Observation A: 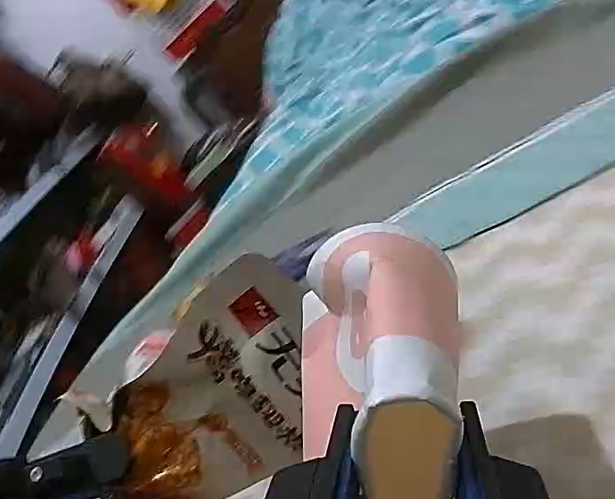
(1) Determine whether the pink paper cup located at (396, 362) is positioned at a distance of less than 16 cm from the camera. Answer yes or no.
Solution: yes
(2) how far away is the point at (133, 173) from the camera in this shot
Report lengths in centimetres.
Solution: 227.4
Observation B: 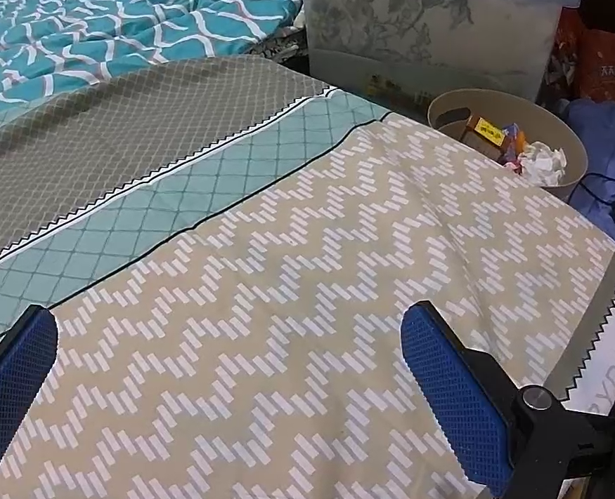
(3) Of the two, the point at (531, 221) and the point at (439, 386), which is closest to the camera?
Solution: point at (439, 386)
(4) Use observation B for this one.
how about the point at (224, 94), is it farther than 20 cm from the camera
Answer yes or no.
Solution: yes
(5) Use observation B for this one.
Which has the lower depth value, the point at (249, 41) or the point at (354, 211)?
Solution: point at (354, 211)
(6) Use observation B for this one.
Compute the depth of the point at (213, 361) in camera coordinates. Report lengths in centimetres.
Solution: 25.4
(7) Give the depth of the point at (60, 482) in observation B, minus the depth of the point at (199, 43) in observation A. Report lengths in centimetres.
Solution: -222.3
